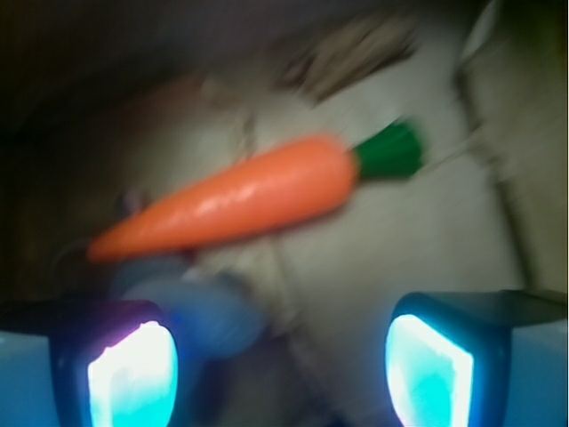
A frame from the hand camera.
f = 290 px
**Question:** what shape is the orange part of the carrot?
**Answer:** Long cone tapering to a point

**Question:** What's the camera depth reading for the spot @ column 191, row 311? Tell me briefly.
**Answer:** Roughly 2.9 inches.

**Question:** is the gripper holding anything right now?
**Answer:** No, the gripper is open with nothing between its fingers.

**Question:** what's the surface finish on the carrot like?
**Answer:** It looks smooth and slightly shiny, with a pale highlight on its side.

